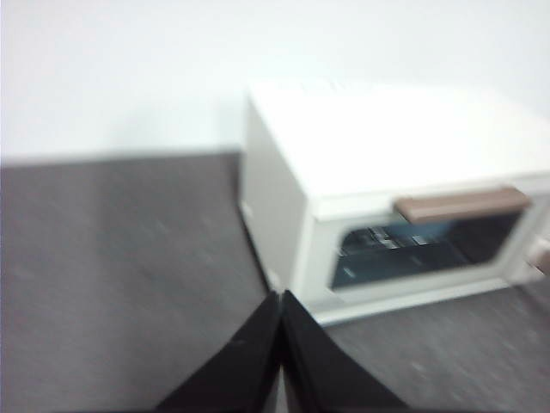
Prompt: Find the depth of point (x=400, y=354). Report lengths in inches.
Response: Roughly 17.5 inches

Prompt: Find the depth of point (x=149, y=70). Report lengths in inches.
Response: Roughly 24.7 inches

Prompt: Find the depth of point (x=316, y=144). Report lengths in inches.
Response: Roughly 14.9 inches

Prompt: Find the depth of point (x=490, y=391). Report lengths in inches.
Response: Roughly 16.5 inches

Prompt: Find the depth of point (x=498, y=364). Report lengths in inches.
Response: Roughly 17.6 inches

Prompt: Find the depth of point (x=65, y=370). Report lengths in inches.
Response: Roughly 15.1 inches

